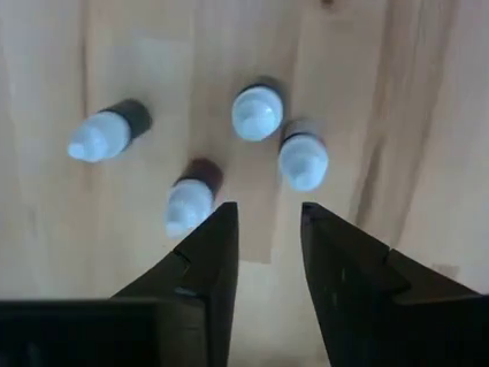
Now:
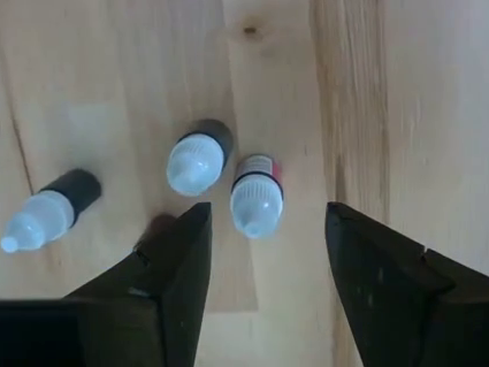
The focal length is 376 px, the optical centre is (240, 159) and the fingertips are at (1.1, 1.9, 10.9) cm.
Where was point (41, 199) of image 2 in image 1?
[107, 118]
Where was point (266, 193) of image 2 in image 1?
[317, 153]
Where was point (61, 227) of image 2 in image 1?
[118, 147]
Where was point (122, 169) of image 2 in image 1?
[175, 108]
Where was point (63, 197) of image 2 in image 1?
[125, 121]
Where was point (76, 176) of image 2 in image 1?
[133, 105]
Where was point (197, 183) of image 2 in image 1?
[261, 129]
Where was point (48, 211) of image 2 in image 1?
[112, 130]
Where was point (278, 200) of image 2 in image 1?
[324, 162]
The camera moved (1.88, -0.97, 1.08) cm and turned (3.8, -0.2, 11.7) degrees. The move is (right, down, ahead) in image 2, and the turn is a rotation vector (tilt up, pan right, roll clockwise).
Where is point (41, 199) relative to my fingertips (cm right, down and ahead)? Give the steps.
Same point in image 1: (107, 118)
Lens distortion: small
Without the rotation = (107, 118) rotated by (-3.8, 0.2, -11.7) degrees = (106, 170)
Parallax in x = 106 - 41 = 65 px
Pixels from centre = 106 - 240 = -134 px
Depth = (focal length · move right - pixels from centre · move ahead) / parallax = (376 · 1.88 - (-134) · 1.08) / 65 = (706.88 - (-144.72)) / 65 = 851.6 / 65 = 13.1 cm
Right of the camera = (x - centre x) · depth / focal length = (41 - 240) · 13.1 / 376 = -6.9 cm
Down from the camera = (y - centre y) · depth / focal length = (199 - 159) · 13.1 / 376 = 1.4 cm
From the fingertips = (right, down, depth) - fingertips = (-6.9, 1.4, 13.1) - (1.1, 1.9, 10.9) = (-8.0, -0.5, 2.2) cm
Between the fingers? no
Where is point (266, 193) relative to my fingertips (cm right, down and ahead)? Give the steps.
Same point in image 1: (317, 153)
Lens distortion: small
Without the rotation = (317, 153) rotated by (-3.8, 0.2, -11.7) degrees = (318, 162)
Parallax in x = 318 - 266 = 52 px
Pixels from centre = 318 - 240 = 78 px
Depth = (focal length · move right - pixels from centre · move ahead) / parallax = (376 · 1.88 - 78 · 1.08) / 52 = (706.88 - 84.24) / 52 = 622.64 / 52 = 12.0 cm
Right of the camera = (x - centre x) · depth / focal length = (266 - 240) · 12.0 / 376 = 0.8 cm
Down from the camera = (y - centre y) · depth / focal length = (193 - 159) · 12.0 / 376 = 1.1 cm
From the fingertips = (right, down, depth) - fingertips = (0.8, 1.1, 12.0) - (1.1, 1.9, 10.9) = (-0.3, -0.8, 1.1) cm
Between the fingers? maybe
